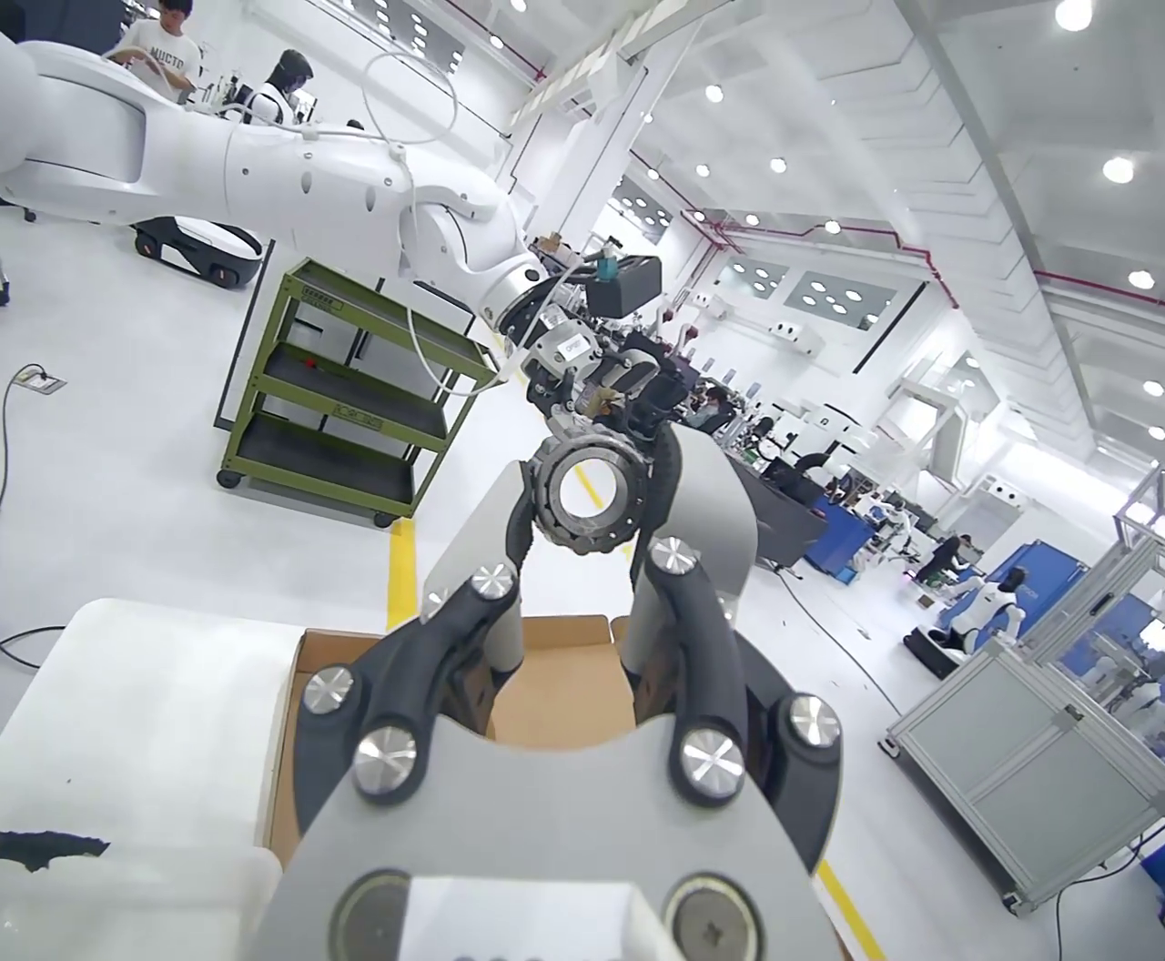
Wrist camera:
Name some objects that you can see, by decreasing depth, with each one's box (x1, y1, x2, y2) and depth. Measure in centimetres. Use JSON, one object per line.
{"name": "white humanoid robot", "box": [878, 501, 915, 562], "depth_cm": 597.5}
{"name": "blue partition panel", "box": [805, 498, 874, 577], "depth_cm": 409.3}
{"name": "white humanoid robot", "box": [904, 566, 1027, 678], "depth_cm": 364.6}
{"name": "green utility cart", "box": [217, 260, 496, 528], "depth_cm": 148.9}
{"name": "brown cardboard box", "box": [267, 615, 634, 867], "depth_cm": 57.0}
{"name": "white humanoid robot", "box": [0, 36, 842, 961], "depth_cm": 5.1}

